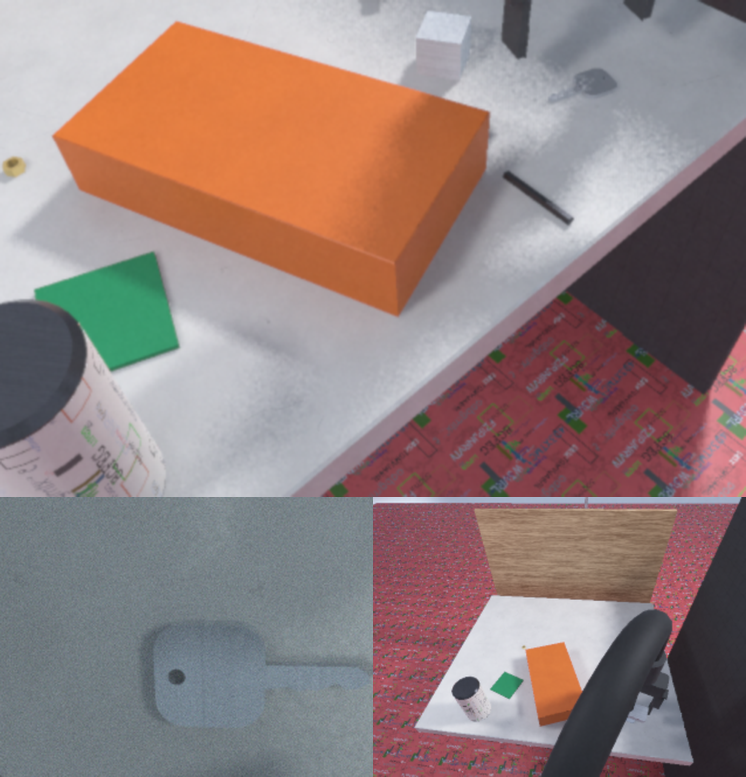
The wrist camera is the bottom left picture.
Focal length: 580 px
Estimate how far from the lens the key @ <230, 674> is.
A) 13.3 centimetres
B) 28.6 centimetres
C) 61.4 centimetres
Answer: A
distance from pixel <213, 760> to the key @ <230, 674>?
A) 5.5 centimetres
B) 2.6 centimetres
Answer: B
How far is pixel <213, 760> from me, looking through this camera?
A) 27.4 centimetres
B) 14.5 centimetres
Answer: B
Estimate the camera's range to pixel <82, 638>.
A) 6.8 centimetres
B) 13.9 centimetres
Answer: B
